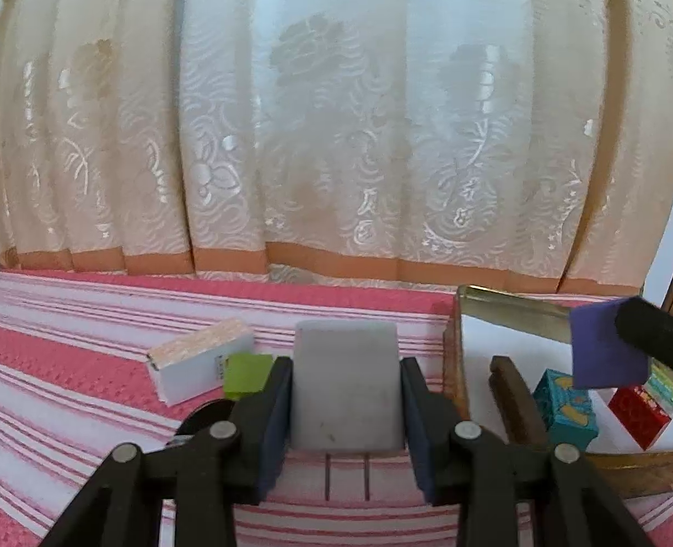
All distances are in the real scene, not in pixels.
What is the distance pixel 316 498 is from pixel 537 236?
0.419 meters

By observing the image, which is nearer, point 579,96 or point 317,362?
point 317,362

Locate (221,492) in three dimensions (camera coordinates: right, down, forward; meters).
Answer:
(-0.025, 0.046, 0.058)

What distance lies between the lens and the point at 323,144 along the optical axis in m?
0.337

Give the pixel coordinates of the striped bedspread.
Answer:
[52, 401]

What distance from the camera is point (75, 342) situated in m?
0.244

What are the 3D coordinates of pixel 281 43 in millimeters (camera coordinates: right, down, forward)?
(-62, -252, 305)

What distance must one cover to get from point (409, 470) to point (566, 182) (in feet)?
1.315

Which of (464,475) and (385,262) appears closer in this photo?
(464,475)

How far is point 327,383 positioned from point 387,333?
0.090ft

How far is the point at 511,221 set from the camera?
37.9 cm

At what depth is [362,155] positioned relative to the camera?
0.331 metres

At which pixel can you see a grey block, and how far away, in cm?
(346, 390), 10.4 cm

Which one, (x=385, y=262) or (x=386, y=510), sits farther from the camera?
(x=385, y=262)

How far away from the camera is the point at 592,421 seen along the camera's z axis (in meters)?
0.165

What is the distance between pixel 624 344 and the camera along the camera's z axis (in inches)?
3.95

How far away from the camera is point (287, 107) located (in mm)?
332

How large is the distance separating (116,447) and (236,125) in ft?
0.996

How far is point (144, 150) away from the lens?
30.0 cm
